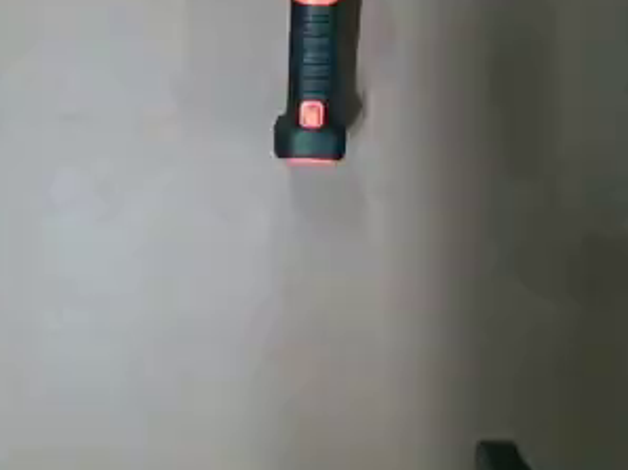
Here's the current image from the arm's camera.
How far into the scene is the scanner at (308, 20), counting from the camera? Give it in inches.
20.0 in.

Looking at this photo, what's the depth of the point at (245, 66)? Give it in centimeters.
I'd say 58.0 cm.

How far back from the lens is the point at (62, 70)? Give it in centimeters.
I'd estimate 57.7 cm.

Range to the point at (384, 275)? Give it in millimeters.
Close to 622 mm.

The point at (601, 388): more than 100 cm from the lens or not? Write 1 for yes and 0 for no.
0

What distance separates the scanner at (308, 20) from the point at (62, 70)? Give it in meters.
roughly 0.192 m

